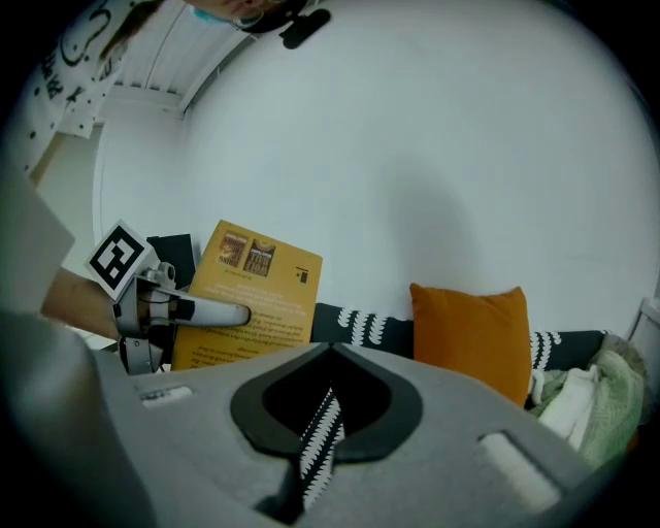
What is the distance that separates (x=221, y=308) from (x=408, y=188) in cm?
53.0

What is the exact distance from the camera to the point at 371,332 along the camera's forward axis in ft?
1.675

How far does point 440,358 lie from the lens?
0.279m

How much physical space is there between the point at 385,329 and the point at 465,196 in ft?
1.604

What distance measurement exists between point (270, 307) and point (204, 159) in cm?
156.6

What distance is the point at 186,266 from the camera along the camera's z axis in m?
1.089

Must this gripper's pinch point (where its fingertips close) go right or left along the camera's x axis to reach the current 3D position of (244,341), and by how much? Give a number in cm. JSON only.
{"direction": "left", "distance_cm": 9.7}

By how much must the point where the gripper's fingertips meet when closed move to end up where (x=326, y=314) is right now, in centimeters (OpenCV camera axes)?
(-1.3, 14.3, 50.3)

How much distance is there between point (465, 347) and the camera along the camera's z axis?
26.7 centimetres

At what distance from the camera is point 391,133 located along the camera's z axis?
39.8cm

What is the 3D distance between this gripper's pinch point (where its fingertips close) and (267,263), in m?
0.136

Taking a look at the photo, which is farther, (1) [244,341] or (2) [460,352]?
(2) [460,352]

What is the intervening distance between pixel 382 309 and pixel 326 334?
0.770 feet

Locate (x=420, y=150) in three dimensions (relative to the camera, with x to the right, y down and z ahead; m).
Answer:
(0.271, -0.352, 0.375)

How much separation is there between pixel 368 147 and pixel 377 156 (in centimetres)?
4.6

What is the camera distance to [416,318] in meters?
0.372

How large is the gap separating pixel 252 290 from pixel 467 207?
56.0 centimetres

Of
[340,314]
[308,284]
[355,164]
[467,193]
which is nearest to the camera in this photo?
[308,284]

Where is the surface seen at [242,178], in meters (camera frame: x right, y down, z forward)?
(-0.499, -0.488, 0.750)

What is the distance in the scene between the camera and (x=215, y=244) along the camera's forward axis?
17.3cm

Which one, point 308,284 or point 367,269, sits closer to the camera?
point 308,284

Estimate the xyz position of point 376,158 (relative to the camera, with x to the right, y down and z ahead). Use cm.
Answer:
(14.8, -34.8, 44.1)

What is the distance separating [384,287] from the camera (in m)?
0.524

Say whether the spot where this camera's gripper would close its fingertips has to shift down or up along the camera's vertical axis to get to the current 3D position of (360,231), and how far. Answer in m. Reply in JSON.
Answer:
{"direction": "up", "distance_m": 0.168}

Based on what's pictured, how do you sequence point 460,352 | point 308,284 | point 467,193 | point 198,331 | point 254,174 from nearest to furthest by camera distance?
1. point 198,331
2. point 308,284
3. point 460,352
4. point 467,193
5. point 254,174

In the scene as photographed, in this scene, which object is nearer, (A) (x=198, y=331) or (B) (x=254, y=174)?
(A) (x=198, y=331)

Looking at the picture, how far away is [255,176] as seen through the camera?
70.1cm
